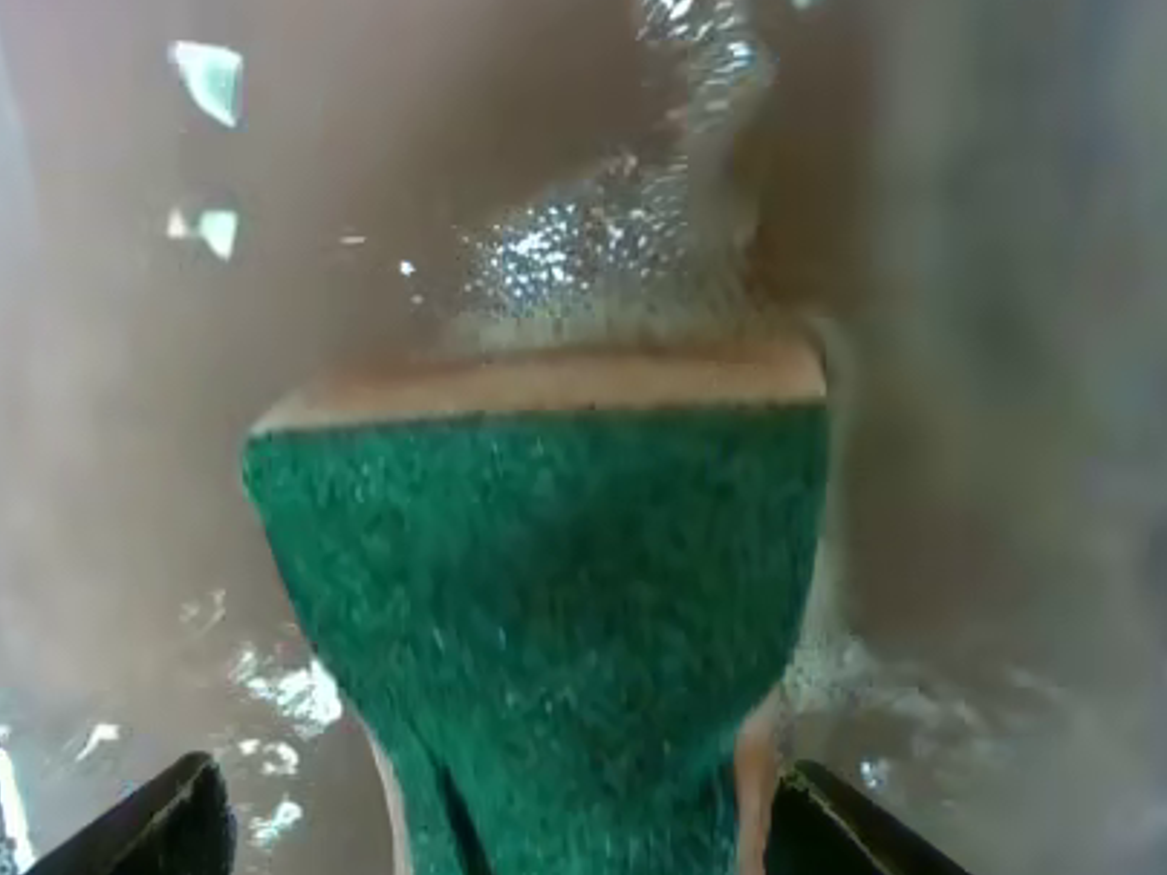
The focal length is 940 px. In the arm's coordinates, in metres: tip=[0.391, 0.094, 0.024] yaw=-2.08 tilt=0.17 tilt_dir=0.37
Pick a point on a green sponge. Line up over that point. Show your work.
Green sponge: at (544, 564)
Where the gripper would land: (493, 800)
Offset right in the image ≈ 0.005 m
Offset up in the image ≈ 0.027 m
Image right, in the arm's axes = (cos(yaw), sin(yaw)) = (cos(-2.08), sin(-2.08)) = (-0.487, -0.873)
Image up, in the arm's axes = (-sin(yaw), cos(yaw)) = (0.873, -0.487)
Move = offset right × image right + offset up × image up = 0.005 × (-0.487, -0.873) + 0.027 × (0.873, -0.487) = (0.021, -0.018) m
New position = tip + move = (0.391, 0.094) + (0.021, -0.018) = (0.412, 0.076) m
Distance to move = √(0.021² + (-0.018)²) = 0.028 m
Lined up before moving (within 0.02 m)? 0.028 ≥ 0.02, so no
